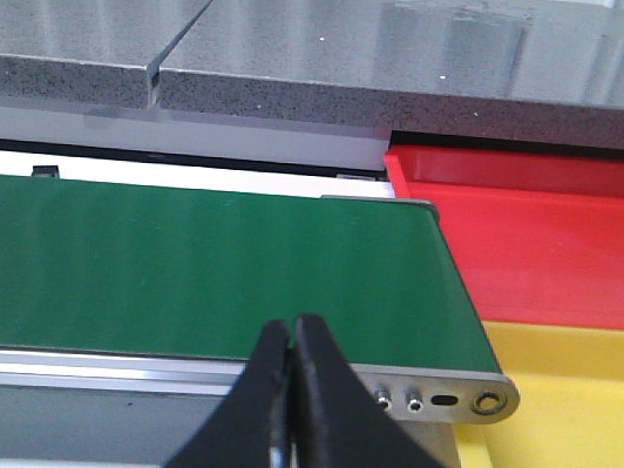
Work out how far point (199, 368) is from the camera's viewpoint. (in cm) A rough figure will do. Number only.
25

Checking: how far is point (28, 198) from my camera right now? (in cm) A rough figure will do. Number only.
34

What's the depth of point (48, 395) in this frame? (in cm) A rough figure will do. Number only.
26

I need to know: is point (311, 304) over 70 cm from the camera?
No.

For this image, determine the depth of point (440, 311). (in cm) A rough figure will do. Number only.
29

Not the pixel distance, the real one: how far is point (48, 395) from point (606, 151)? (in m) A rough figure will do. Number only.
0.51

